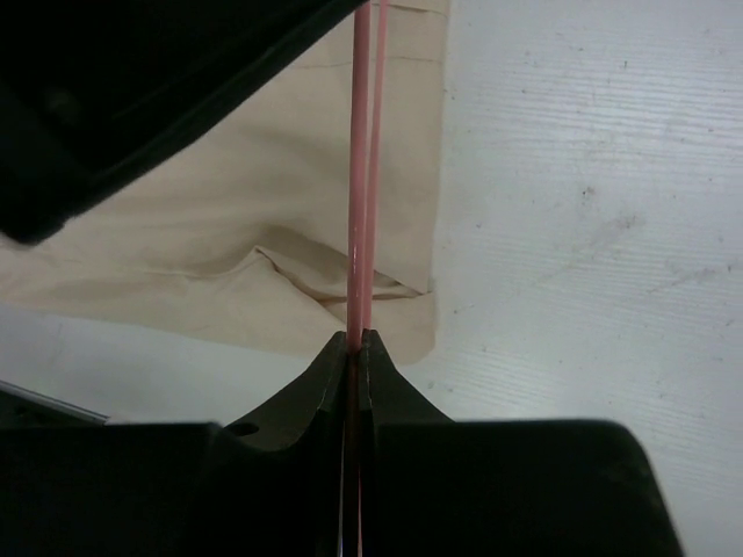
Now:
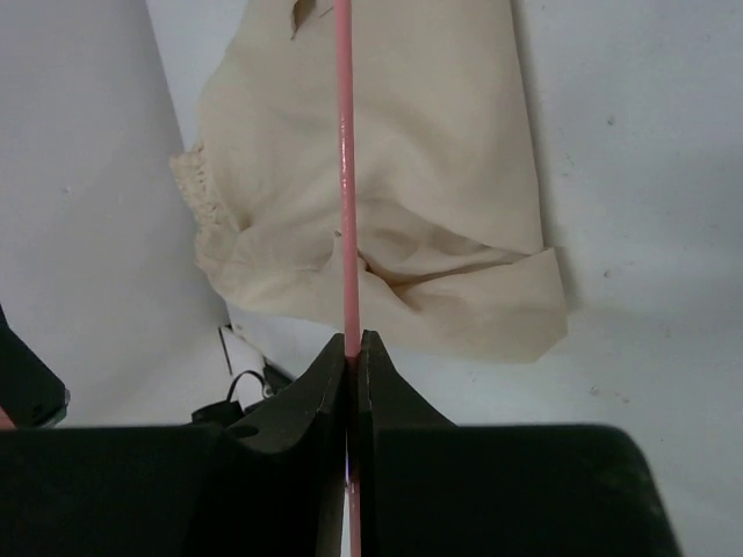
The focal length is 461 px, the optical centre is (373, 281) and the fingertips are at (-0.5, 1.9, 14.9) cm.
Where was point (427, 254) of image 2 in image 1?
[347, 282]
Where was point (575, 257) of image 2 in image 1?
[438, 298]
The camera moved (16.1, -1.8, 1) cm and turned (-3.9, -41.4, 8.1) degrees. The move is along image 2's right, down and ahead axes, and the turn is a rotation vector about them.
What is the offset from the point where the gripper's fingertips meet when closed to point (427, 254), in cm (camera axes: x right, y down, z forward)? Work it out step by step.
In image 1: (347, 282)
Lens distortion: small
Without the rotation = (347, 282) rotated by (3.9, 41.4, -8.1) degrees = (732, 221)
Disparity in x = 732 − 427 = 305 px
Pixels from centre = 732 − 373 = 359 px
Depth = (focal length × move right − pixels from centre × move ahead) / disparity = (461 × 16.1 − 359 × 1) / 305 = (7422.1 − 359) / 305 = 7063.1 / 305 = 23.2 cm
Right of the camera = (x − centre x) × depth / focal length = (427 − 373) × 23.2 / 461 = 2.7 cm
Down from the camera = (y − centre y) × depth / focal length = (254 − 281) × 23.2 / 461 = -1.4 cm
Offset = (right, down, depth) − fingertips = (2.7, -1.4, 23.2) − (-0.5, 1.9, 14.9) = (3.2, -3.3, 8.3) cm
Between the fingers? no
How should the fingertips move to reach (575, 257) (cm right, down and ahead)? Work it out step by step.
In image 1: (438, 298)
Lens distortion: small
Without the rotation = (438, 298) rotated by (3.9, 41.4, -8.1) degrees = (910, 218)
Disparity in x = 910 − 575 = 335 px
Pixels from centre = 910 − 373 = 537 px
Depth = (focal length × move right − pixels from centre × move ahead) / disparity = (461 × 16.1 − 537 × 1) / 335 = (7422.1 − 537) / 335 = 6885.1 / 335 = 20.6 cm
Right of the camera = (x − centre x) × depth / focal length = (575 − 373) × 20.6 / 461 = 9.0 cm
Down from the camera = (y − centre y) × depth / focal length = (257 − 281) × 20.6 / 461 = -1.1 cm
Offset = (right, down, depth) − fingertips = (9.0, -1.1, 20.6) − (-0.5, 1.9, 14.9) = (9.5, -3.0, 5.7) cm
Between the fingers? no
